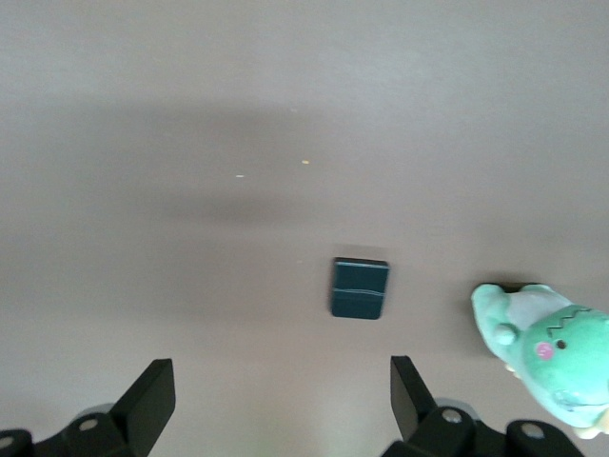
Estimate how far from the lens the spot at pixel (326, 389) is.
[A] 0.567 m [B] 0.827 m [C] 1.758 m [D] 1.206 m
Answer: [A] 0.567 m
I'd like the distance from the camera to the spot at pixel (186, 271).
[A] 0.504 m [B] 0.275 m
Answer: [A] 0.504 m
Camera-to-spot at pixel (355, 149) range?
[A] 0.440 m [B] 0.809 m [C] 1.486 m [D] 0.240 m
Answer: [A] 0.440 m
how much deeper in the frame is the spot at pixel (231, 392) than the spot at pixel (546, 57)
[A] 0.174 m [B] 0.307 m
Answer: [A] 0.174 m
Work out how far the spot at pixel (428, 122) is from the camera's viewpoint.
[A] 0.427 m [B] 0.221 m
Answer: [A] 0.427 m
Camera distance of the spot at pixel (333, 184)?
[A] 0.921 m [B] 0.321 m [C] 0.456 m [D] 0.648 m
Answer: [C] 0.456 m
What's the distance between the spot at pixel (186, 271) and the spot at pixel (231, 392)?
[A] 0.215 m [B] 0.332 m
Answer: [A] 0.215 m
